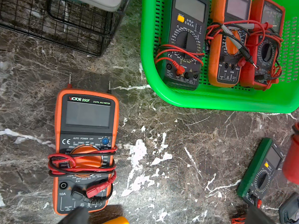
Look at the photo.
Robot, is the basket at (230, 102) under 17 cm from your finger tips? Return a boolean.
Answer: False
